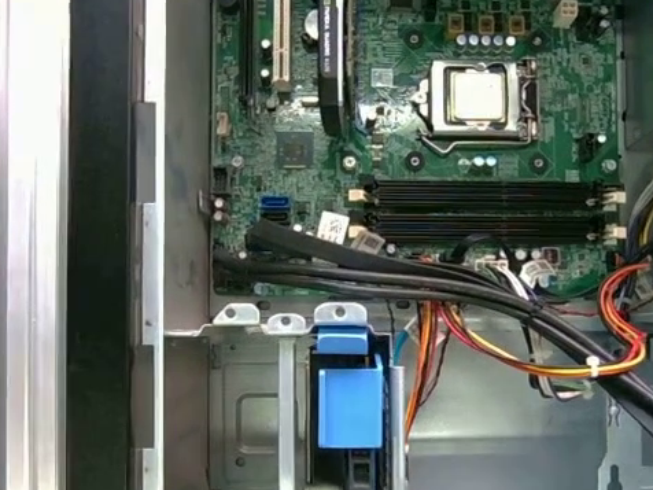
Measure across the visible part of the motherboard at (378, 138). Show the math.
Physical size ≈ 24.4 cm
Edge pixels: (213, 138), (618, 138)
Size in the image = 618 - 213 = 405 px
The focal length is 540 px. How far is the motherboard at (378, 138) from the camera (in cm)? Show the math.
Depth = focal length × physical size / size in the image = 540 × 24.4 / 405 = 32.5 cm
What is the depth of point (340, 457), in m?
0.183
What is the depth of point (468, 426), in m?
0.337
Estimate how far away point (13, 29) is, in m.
0.333
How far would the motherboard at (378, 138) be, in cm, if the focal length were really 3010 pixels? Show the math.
Depth = focal length × physical size / size in the image = 3010 × 24.4 / 405 = 181.3 cm
